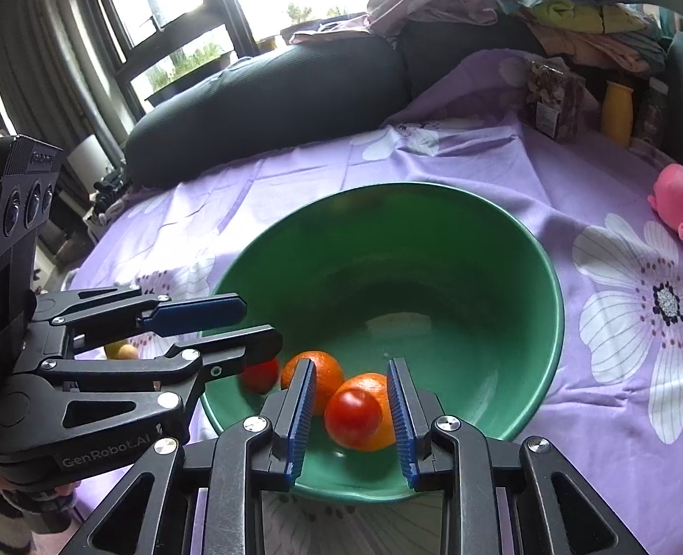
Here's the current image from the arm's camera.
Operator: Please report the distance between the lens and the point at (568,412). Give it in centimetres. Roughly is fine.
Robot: 14 centimetres.
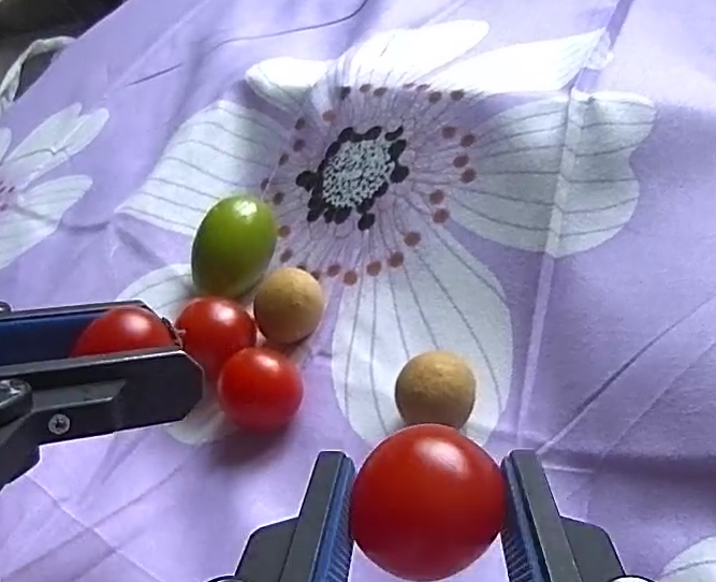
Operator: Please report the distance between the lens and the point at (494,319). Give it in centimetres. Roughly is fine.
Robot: 22 centimetres.
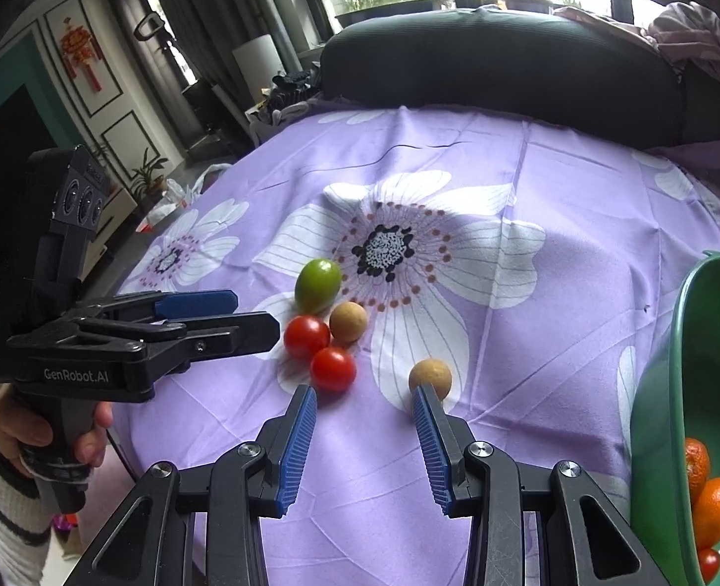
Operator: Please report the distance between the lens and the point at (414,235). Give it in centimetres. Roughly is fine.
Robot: 23 centimetres.
